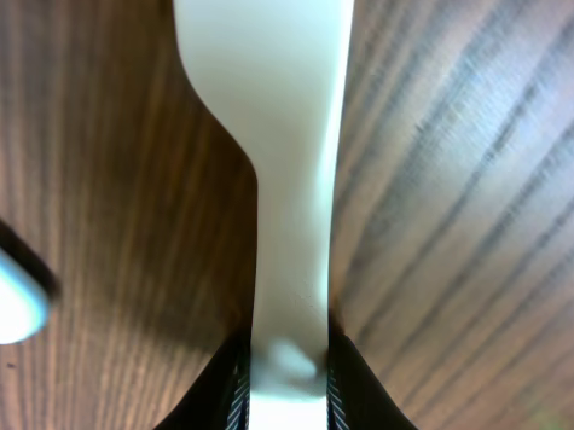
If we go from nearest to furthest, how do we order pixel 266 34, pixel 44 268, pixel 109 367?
1. pixel 266 34
2. pixel 44 268
3. pixel 109 367

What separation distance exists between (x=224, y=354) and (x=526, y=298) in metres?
0.068

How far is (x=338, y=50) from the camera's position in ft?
0.186

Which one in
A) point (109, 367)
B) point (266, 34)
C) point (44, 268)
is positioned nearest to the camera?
point (266, 34)

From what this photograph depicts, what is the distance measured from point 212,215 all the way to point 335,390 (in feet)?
0.133

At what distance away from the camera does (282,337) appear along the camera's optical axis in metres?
0.090

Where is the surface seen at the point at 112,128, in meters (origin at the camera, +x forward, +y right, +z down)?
(0.063, -0.028, -0.014)

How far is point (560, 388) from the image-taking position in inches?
4.35

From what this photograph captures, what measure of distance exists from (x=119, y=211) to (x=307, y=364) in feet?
0.181

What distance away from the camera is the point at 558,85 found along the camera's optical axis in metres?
0.061

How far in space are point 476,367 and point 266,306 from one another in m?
0.061

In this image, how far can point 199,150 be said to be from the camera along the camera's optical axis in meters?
0.066

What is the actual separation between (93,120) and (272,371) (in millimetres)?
67

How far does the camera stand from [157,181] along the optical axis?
69 mm

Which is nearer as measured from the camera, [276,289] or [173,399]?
[276,289]

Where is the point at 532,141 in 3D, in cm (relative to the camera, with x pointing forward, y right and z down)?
(6.6, 4.2, -1.2)

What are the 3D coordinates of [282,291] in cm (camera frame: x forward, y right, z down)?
(8.3, -0.1, 1.6)

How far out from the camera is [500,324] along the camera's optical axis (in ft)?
0.307

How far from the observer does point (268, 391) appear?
9.5cm

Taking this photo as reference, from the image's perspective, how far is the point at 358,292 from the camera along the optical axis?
0.086 meters

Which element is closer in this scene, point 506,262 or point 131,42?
point 131,42

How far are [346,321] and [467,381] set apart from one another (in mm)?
44

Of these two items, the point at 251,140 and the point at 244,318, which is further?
the point at 244,318
